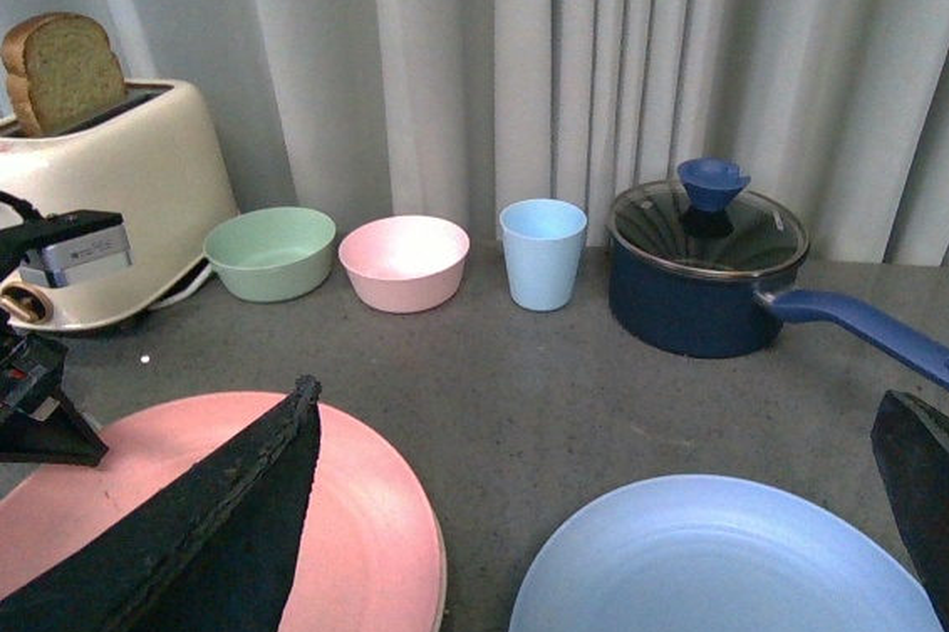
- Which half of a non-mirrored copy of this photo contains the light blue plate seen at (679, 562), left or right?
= right
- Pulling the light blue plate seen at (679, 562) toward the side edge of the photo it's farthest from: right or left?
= left
